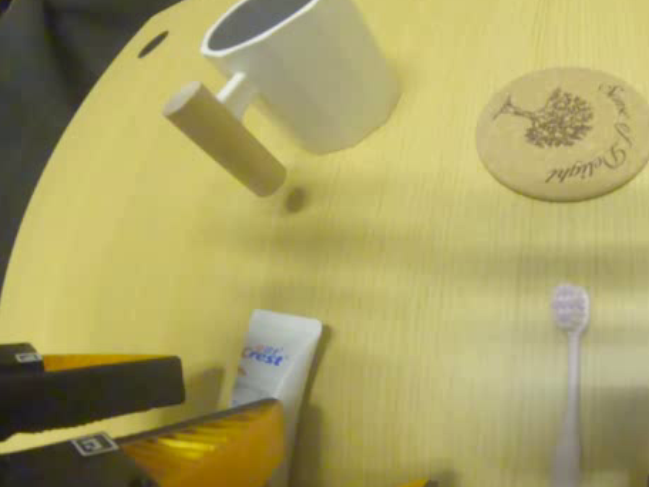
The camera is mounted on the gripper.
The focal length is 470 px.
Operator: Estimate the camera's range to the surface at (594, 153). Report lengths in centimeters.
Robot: 19.6 cm or so.
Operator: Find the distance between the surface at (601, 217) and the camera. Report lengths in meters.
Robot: That's 0.184 m.
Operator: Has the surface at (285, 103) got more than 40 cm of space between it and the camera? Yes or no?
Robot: no
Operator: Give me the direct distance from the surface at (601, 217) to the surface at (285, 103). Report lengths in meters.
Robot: 0.174 m
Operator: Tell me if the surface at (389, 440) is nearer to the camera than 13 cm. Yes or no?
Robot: no
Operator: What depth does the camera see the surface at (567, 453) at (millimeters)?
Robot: Approximately 146 mm.
